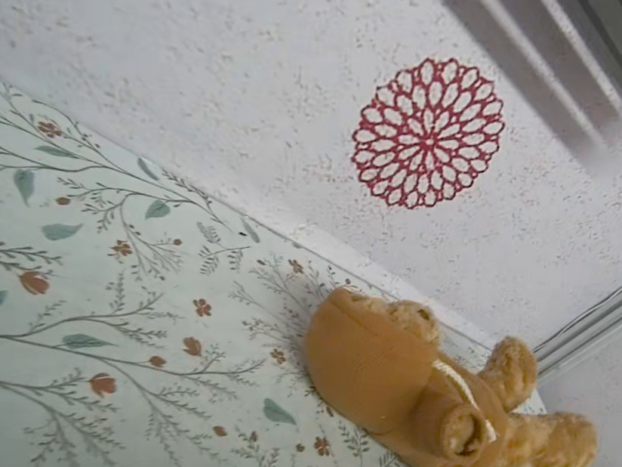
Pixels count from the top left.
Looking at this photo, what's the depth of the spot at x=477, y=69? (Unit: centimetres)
50.1

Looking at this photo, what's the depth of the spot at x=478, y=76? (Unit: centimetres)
50.6

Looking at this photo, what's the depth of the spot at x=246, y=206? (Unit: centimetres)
56.1

